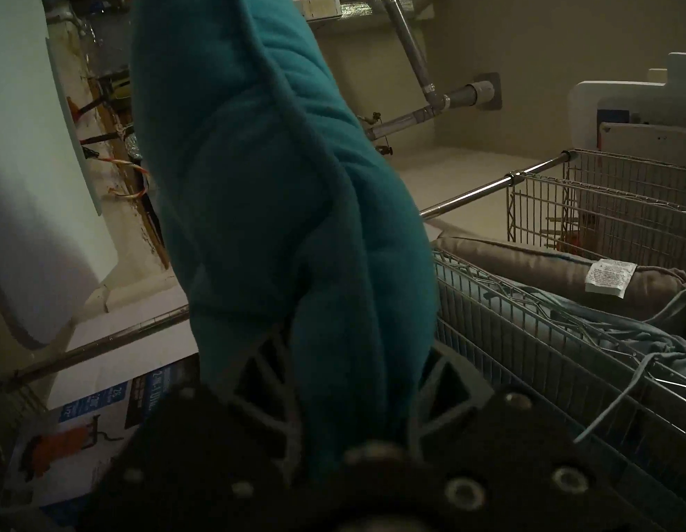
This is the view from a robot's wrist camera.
how much further is the surface at (568, 71) than the surface at (79, 251) from the cam
Report lengths in m.
Answer: Looks like 1.22 metres.
Farther one, the surface at (442, 96) or the surface at (81, 200)?
Answer: The surface at (442, 96) lies farther out.
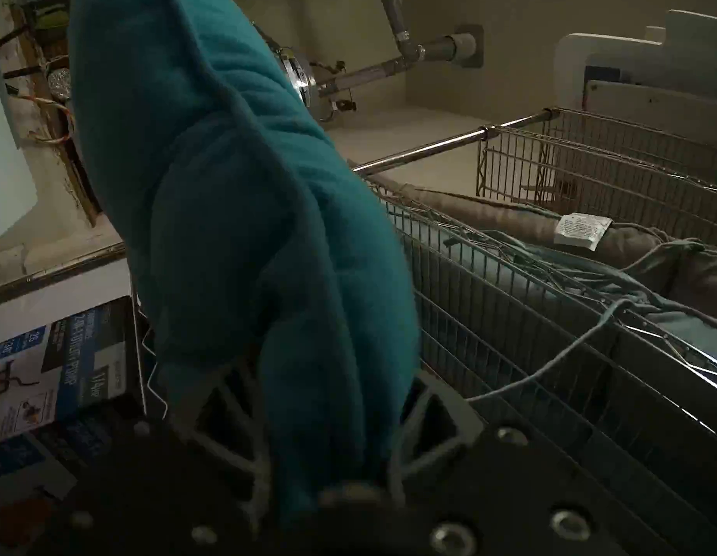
how much further is the surface at (397, 109) than the surface at (351, 294) from the cam
Report lengths in m.
Answer: Looks like 3.01 metres.
Farther one, the surface at (595, 419) or the surface at (372, 51)?
Answer: The surface at (372, 51) lies farther out.
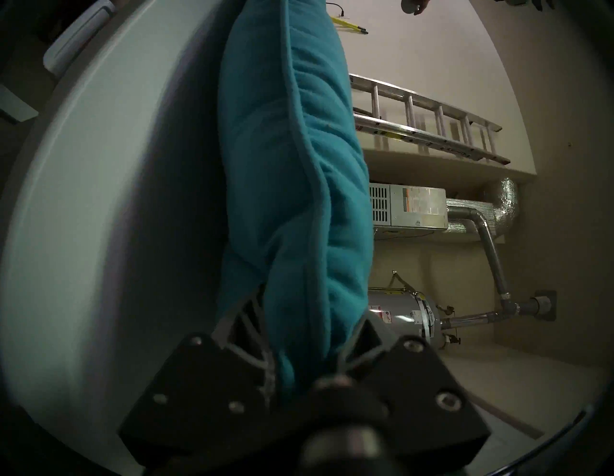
how much further is the surface at (386, 263) than the surface at (357, 331) from the cam
Report lengths in m.
Answer: Looks like 2.28 metres.
Farther one, the surface at (483, 336) or the surface at (414, 74)?
Answer: The surface at (483, 336) lies farther out.
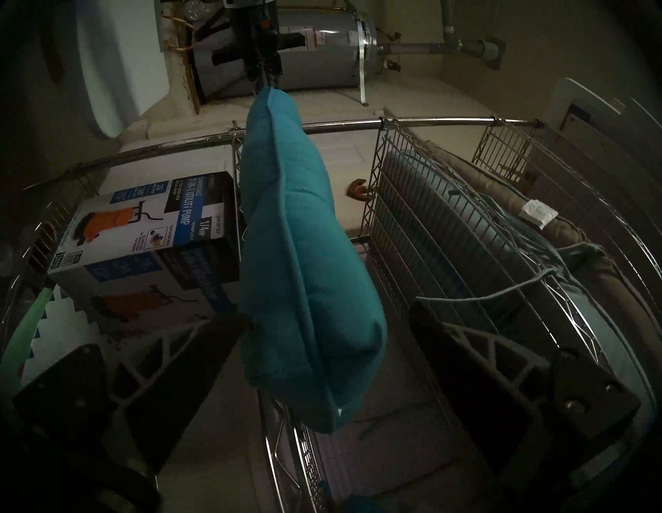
how much further is the surface at (198, 77) than the surface at (441, 285) from the cam
Report lengths in m.
Answer: Looks like 1.09 metres.
Farther one, the surface at (149, 161) or the surface at (200, 474)?
Answer: The surface at (149, 161) lies farther out.
